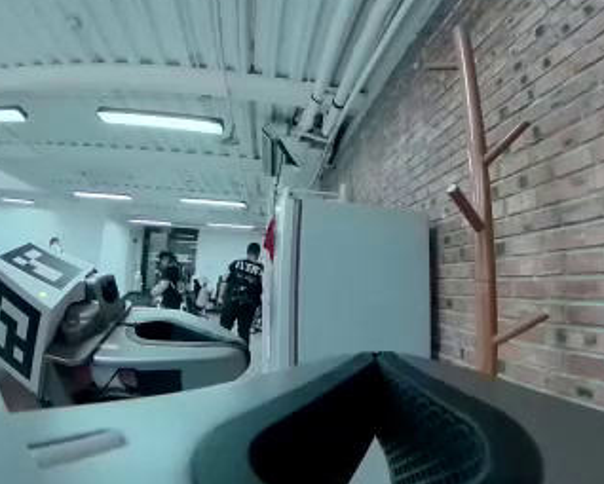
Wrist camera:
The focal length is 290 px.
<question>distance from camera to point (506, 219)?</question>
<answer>Approximately 677 mm.</answer>
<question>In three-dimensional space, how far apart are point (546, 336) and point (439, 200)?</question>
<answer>Looks like 675 mm.</answer>
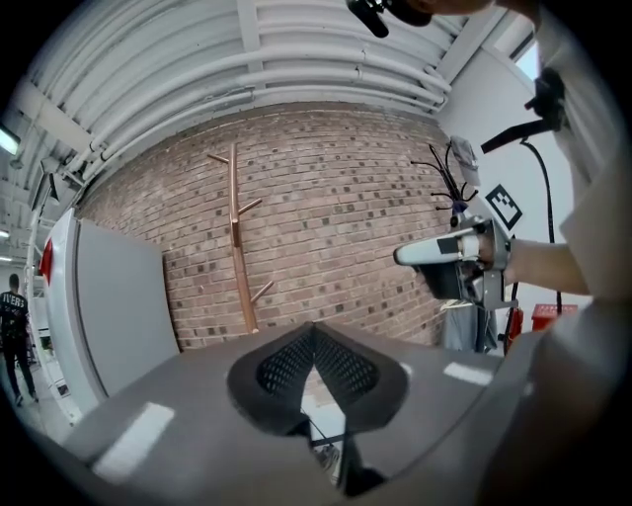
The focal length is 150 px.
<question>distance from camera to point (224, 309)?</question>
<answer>Approximately 691 mm.</answer>
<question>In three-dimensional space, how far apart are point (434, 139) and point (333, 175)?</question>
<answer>Looks like 1340 mm.</answer>
